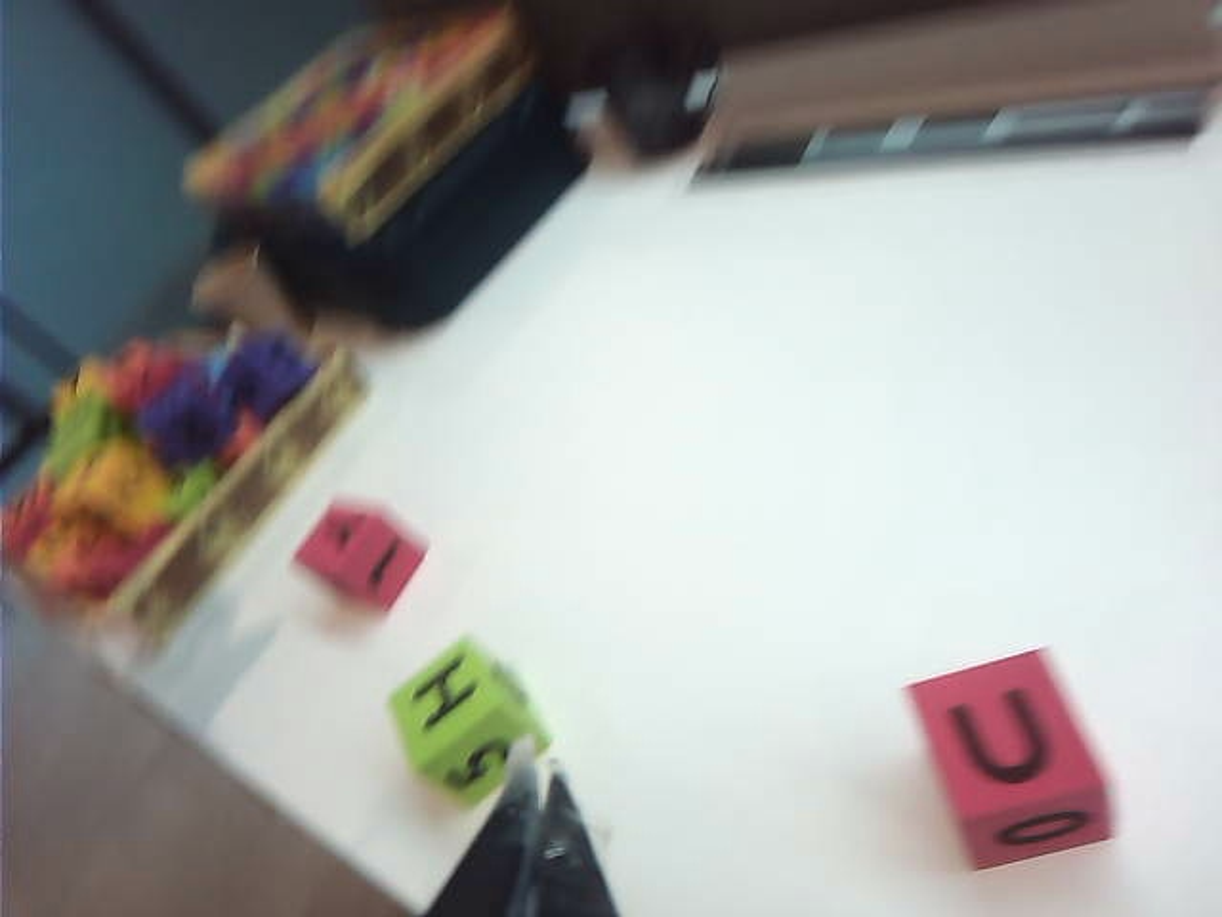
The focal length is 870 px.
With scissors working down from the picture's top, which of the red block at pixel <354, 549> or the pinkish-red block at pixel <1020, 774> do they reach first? The red block
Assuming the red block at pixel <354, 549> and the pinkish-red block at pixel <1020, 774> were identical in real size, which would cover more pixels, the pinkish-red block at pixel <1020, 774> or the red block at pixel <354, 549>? The pinkish-red block
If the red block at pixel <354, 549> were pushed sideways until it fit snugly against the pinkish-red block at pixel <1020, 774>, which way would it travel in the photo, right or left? Right
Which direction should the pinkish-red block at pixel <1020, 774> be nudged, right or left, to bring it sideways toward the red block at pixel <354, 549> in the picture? Left
